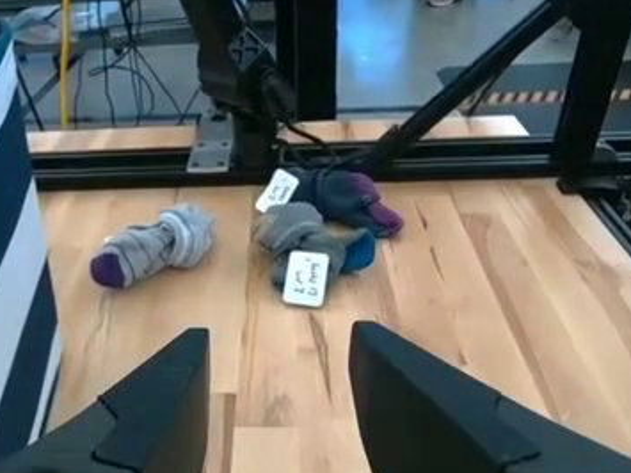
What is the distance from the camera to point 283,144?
0.699 metres

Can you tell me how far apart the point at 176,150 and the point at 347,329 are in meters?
0.369

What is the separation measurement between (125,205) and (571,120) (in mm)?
508

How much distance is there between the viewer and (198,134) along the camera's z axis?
2.479 feet

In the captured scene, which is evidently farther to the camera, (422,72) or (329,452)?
(422,72)

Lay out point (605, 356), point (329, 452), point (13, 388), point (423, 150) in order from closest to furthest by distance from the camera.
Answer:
point (13, 388) → point (329, 452) → point (605, 356) → point (423, 150)

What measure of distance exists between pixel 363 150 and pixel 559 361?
1.118 ft

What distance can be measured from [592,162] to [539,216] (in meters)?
0.111

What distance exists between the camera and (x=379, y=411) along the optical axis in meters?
0.093

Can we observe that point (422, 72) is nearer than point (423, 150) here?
No

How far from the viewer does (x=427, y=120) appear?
2.226 ft

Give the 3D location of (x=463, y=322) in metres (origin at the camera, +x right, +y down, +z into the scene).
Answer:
(0.121, 0.073, 0.503)

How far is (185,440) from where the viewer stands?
72 mm

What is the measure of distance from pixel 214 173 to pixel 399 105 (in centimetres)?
208.4

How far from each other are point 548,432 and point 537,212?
617mm

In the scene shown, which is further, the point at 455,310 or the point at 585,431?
the point at 455,310

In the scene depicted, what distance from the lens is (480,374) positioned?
455 mm

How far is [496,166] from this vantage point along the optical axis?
705mm

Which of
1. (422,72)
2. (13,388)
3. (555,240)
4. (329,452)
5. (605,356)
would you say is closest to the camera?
(13,388)

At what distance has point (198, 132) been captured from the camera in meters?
0.763

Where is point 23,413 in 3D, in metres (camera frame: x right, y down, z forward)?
(-0.186, 0.113, 0.342)

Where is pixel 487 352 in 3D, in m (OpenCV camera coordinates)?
(0.133, 0.092, 0.474)

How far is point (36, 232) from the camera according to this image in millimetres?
379
